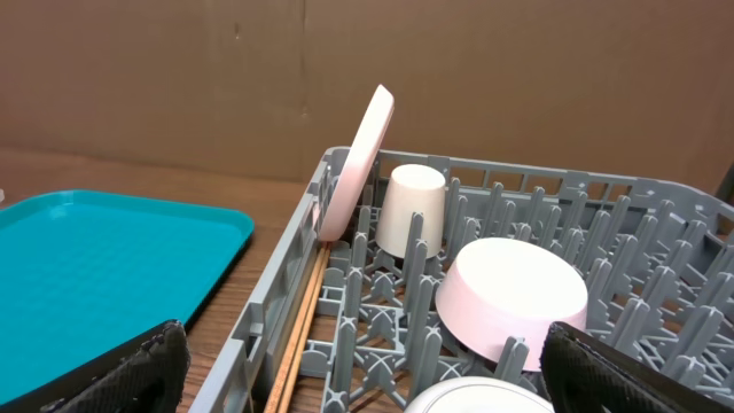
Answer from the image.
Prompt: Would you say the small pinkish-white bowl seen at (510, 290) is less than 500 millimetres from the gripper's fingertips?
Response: yes

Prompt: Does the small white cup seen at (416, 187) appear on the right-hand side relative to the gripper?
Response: yes

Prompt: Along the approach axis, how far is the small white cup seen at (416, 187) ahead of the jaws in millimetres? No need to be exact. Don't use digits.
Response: two hundred seventy-two millimetres

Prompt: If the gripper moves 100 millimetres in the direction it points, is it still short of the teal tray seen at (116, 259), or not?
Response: yes

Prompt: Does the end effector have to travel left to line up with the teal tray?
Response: yes

